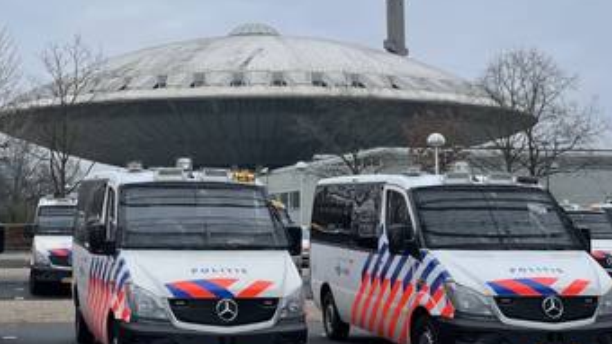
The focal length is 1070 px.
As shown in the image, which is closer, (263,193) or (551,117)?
(263,193)

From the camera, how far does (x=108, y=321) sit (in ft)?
35.1

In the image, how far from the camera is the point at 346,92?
204ft

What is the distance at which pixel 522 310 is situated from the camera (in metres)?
10.7

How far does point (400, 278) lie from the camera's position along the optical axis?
1208 cm

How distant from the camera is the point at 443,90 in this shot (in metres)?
68.0

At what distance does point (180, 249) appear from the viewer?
1069 cm

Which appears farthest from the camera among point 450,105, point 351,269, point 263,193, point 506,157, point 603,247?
point 450,105

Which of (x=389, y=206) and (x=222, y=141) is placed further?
(x=222, y=141)

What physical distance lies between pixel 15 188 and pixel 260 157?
24244 millimetres

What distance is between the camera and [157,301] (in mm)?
9748

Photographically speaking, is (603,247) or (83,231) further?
(603,247)

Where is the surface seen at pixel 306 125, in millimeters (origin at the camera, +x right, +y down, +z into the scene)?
(20, -2555, 58839)

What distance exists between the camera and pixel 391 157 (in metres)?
52.2

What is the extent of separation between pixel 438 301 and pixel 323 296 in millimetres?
4101

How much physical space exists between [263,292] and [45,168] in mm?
42431

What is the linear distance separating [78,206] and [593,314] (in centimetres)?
680

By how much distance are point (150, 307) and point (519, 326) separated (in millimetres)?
3509

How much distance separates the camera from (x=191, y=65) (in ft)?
229

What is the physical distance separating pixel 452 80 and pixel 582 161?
1666 centimetres

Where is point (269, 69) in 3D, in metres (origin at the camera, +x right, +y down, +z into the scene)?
(-2.33, -6.48, 67.85)

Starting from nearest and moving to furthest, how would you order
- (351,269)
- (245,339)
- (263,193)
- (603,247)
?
(245,339)
(263,193)
(351,269)
(603,247)

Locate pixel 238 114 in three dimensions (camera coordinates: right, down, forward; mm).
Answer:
(-4106, -3495, 65248)
